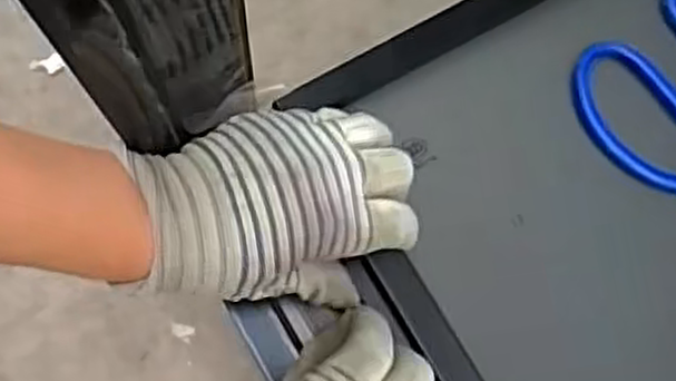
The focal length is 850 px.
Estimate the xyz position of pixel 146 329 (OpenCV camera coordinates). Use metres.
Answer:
(-0.305, 0.221, 1.315)

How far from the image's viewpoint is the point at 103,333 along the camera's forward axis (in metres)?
1.289

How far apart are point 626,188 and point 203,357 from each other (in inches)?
35.83

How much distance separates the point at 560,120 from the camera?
0.471 meters

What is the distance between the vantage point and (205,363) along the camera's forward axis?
1.263 m

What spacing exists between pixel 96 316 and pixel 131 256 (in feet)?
3.352

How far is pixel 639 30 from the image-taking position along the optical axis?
0.478 metres

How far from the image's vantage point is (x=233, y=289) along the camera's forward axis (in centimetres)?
36.5

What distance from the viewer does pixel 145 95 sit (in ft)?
0.989

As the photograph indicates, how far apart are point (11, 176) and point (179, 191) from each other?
0.071 metres

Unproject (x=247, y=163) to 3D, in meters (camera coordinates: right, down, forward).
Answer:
(-0.039, -0.011, 0.358)

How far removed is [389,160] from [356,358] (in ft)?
0.278

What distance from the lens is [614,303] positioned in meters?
0.470

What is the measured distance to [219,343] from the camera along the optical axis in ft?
4.165

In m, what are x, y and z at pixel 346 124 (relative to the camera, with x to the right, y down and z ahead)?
(0.003, -0.029, 0.381)

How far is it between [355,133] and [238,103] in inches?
2.21

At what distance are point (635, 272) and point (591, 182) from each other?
2.01 inches

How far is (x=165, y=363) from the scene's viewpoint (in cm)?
126.0
